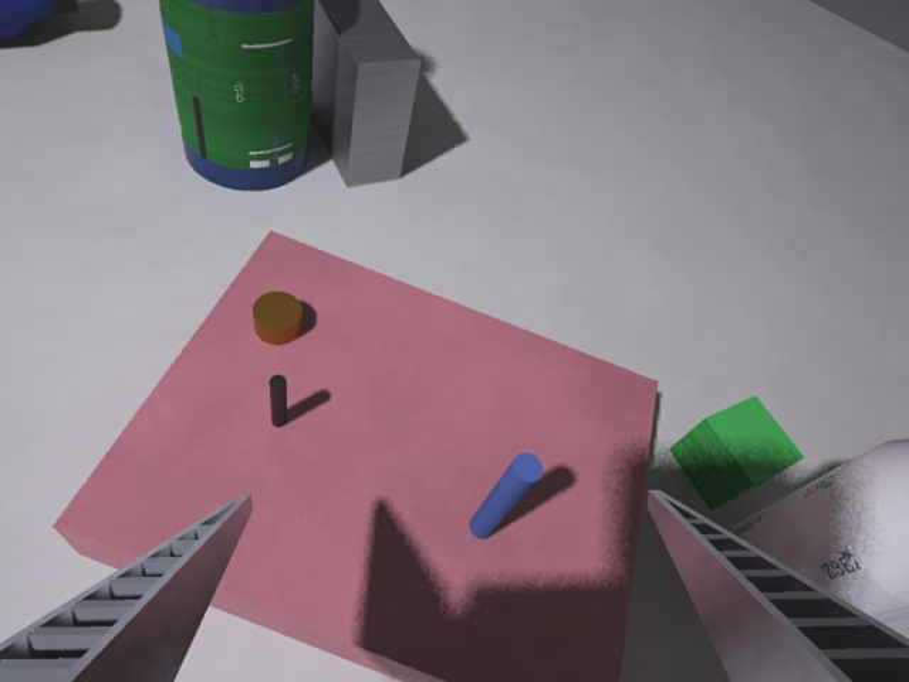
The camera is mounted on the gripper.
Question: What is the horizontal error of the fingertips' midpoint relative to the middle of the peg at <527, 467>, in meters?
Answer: ~0.034m

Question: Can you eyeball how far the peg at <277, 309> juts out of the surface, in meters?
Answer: ~0.011m

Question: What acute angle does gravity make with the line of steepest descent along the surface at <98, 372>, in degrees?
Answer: ~90 degrees

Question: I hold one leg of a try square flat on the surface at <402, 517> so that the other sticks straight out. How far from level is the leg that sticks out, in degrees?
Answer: ~90 degrees

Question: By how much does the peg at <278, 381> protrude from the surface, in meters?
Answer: ~0.028m

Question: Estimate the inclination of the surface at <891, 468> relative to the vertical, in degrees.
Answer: ~20 degrees

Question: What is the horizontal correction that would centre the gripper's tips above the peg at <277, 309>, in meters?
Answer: ~0.111m

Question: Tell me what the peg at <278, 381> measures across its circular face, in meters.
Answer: ~0.006m

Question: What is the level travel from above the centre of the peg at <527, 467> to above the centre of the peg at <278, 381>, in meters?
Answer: ~0.083m

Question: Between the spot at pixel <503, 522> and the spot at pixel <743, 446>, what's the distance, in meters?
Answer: ~0.114m

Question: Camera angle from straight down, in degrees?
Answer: ~37 degrees

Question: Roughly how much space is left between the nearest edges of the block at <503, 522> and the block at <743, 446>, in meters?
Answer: ~0.022m

